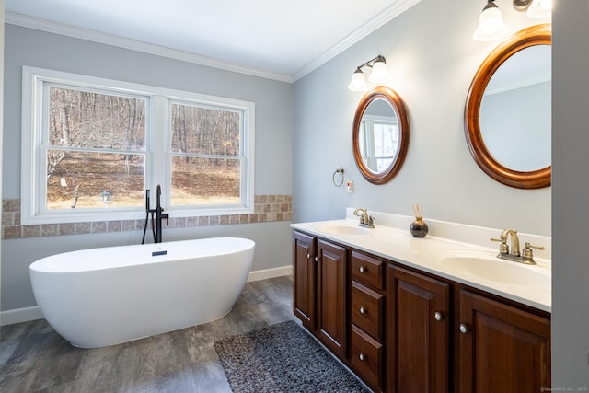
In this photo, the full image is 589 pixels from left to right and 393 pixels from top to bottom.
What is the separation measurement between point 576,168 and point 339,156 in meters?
2.33

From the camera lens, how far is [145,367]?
187cm

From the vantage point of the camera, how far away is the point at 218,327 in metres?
2.40

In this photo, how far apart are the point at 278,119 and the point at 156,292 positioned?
2473 mm

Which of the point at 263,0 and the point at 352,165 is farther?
the point at 352,165

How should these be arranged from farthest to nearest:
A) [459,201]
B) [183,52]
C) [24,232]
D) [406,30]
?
[183,52] > [24,232] > [406,30] > [459,201]

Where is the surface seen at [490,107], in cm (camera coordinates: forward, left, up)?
(158, -113, 52)

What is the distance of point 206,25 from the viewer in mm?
2494

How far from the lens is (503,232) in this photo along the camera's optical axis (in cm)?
139

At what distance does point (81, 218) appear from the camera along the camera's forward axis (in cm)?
268

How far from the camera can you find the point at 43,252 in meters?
2.55

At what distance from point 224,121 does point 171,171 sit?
2.94 ft

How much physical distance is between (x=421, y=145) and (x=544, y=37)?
2.70 ft

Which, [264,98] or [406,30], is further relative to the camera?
[264,98]

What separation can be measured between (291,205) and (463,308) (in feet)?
9.06

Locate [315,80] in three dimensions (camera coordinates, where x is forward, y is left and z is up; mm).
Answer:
(3209, -244, 1364)

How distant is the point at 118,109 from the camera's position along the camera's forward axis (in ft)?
9.47

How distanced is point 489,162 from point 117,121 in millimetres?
3328

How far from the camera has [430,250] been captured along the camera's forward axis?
1531 mm

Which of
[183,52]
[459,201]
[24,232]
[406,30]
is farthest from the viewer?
[183,52]

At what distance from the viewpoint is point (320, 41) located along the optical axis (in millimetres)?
2752

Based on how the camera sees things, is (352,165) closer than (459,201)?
No

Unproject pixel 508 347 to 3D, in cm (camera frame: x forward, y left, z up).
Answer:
(96, -76, -53)
